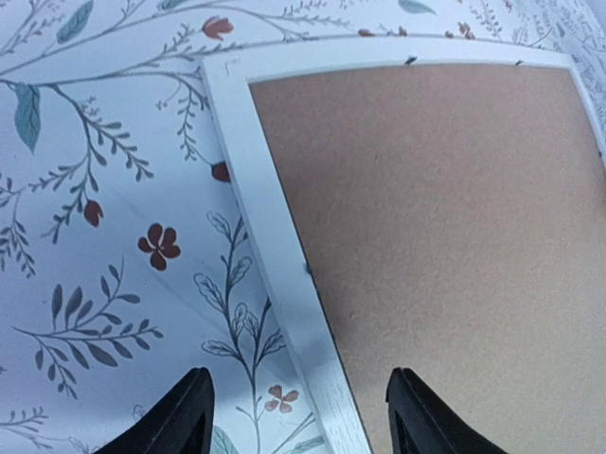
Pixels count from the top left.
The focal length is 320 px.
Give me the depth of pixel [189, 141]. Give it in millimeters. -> Estimated at 123 millimeters.
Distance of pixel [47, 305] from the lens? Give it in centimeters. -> Looks like 10 centimeters.
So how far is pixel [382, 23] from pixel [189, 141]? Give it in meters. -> I'd say 0.13 meters.
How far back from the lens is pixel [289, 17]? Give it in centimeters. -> It's roughly 14 centimeters from the lens.
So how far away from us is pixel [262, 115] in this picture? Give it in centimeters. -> It's roughly 12 centimeters from the lens.
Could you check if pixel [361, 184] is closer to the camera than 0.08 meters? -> No.
